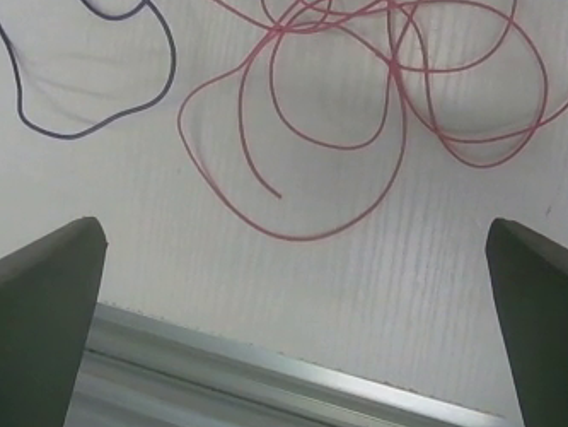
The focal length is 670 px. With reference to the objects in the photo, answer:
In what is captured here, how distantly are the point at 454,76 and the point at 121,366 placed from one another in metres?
0.210

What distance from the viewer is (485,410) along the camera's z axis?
0.283 m

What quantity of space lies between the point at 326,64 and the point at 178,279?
4.76 inches

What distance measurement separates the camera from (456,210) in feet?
0.871

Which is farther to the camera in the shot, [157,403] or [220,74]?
[157,403]

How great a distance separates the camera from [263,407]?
0.318 meters

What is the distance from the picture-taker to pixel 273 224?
0.292 metres

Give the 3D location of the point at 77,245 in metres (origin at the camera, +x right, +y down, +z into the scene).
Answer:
(-0.042, 0.006, 0.137)

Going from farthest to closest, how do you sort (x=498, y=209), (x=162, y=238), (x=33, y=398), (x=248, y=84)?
(x=162, y=238), (x=248, y=84), (x=498, y=209), (x=33, y=398)

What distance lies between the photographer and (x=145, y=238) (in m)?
0.314

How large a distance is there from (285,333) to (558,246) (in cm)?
19.3

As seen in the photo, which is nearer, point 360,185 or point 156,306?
point 360,185

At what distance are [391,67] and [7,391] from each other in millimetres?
196

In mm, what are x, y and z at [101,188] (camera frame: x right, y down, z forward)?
(-85, -12, 316)

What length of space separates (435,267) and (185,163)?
0.118m

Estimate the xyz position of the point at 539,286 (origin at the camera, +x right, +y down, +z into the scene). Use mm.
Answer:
(46, 13, 119)

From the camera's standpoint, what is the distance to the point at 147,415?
336 millimetres

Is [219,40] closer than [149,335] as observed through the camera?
Yes

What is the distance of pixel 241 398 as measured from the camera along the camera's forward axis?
1.050ft

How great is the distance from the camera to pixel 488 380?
0.917 feet

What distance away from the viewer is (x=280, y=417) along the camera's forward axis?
0.316 m

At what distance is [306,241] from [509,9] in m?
0.124

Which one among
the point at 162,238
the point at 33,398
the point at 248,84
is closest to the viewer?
the point at 33,398
